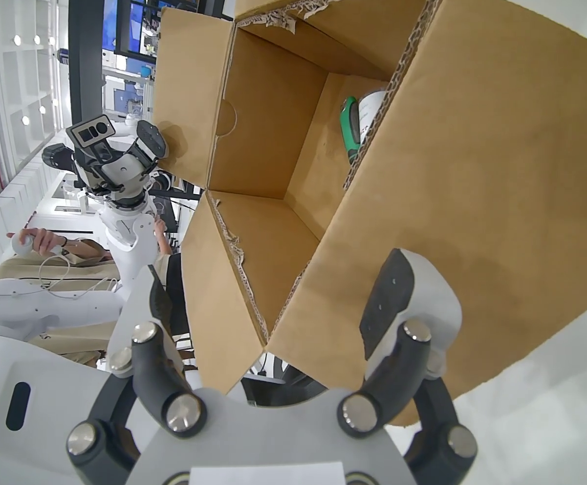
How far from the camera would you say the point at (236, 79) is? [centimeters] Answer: Roughly 31.4 cm from the viewpoint.
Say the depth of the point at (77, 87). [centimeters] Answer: 53.7 cm, roughly.
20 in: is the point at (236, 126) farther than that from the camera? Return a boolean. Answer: false
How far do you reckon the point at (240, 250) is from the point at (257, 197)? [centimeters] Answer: 18.2 cm or so.
